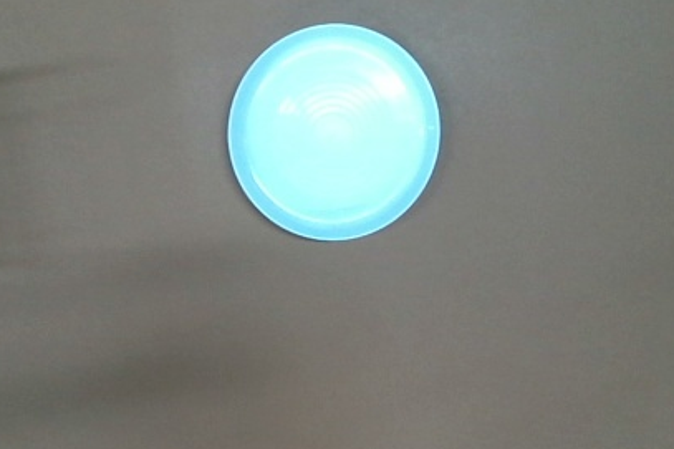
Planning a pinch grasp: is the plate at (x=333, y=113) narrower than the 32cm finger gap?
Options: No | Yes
Yes
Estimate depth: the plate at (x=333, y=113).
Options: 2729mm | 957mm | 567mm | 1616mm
567mm
